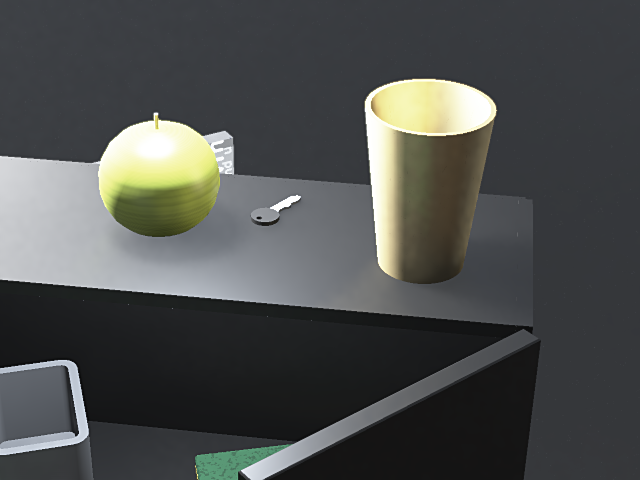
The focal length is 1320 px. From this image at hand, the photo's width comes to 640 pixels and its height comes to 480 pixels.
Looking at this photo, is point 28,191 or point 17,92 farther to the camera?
point 17,92

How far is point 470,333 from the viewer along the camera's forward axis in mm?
775

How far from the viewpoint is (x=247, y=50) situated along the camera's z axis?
503.9 cm

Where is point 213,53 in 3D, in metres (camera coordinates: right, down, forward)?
(-0.405, -0.709, 5.010)

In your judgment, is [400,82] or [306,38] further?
[306,38]

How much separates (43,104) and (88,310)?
3732 millimetres

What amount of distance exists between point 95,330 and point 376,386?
0.218 m

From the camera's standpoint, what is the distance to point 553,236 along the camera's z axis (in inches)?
152.86

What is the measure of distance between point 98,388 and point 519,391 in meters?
0.395

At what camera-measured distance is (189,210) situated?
0.816m

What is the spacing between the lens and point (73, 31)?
5176 millimetres

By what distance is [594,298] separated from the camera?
11.818 feet

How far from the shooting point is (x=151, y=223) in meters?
0.816

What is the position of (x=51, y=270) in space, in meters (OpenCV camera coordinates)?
(-0.165, 0.019, 0.811)

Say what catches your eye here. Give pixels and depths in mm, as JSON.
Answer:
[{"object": "key", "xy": [272, 212], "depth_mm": 870}]

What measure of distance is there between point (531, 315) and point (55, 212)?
0.321m

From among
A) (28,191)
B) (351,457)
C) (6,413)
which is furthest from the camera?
(6,413)

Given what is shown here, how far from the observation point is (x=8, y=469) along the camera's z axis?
91.8cm
